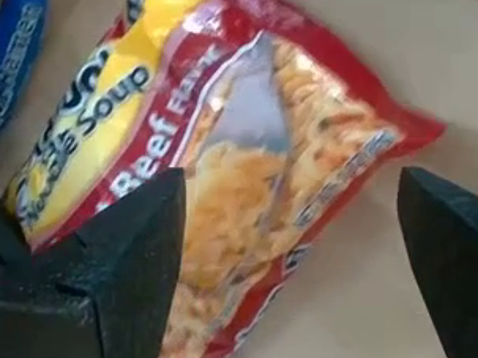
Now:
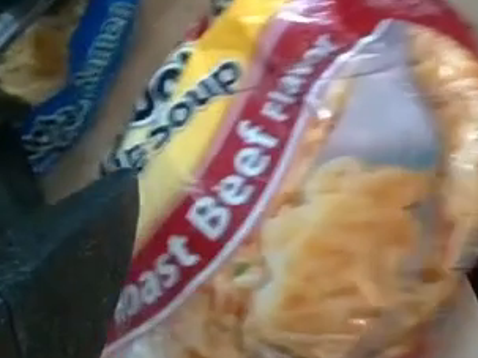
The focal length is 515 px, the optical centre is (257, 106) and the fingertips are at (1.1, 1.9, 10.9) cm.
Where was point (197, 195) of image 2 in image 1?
[118, 171]
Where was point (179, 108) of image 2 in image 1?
[102, 102]
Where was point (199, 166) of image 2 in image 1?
[120, 149]
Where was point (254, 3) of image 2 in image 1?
[160, 18]
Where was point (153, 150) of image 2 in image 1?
[83, 136]
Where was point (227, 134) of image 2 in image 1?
[141, 124]
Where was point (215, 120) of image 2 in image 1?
[131, 113]
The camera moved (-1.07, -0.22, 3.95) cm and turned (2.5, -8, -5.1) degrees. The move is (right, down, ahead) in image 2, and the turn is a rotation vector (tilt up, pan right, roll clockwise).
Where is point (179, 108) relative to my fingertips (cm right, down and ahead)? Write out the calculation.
Same point in image 1: (102, 102)
Lens distortion: small
With the camera's turn undone = (102, 102) rotated by (-2.5, 8, 5.1) degrees = (178, 114)
Disparity in y = 114 - 108 = 6 px, too small to triangulate
Depth by eye: about 11.9 cm
Right of the camera = (x - centre x) * depth / focal length = (179 - 257) * 11.9 / 515 = -1.8 cm
Down from the camera = (y - centre y) * depth / focal length = (108 - 106) * 11.9 / 515 = 0.0 cm
From the fingertips = (right, down, depth) - fingertips = (-1.8, 0.0, 11.9) - (1.1, 1.9, 10.9) = (-2.9, -1.9, 1.0) cm
Between the fingers? no
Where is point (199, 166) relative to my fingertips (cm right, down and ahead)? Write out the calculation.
Same point in image 1: (120, 149)
Lens distortion: small
With the camera's turn undone = (120, 149) rotated by (-2.5, 8, 5.1) degrees = (190, 161)
Disparity in x = 190 - 199 = -9 px, too small to triangulate
Depth by eye: about 11.0 cm
Right of the camera = (x - centre x) * depth / focal length = (199 - 257) * 11.0 / 515 = -1.2 cm
Down from the camera = (y - centre y) * depth / focal length = (166 - 106) * 11.0 / 515 = 1.3 cm
From the fingertips = (right, down, depth) - fingertips = (-1.2, 1.3, 11.0) - (1.1, 1.9, 10.9) = (-2.3, -0.6, 0.1) cm
Between the fingers? maybe
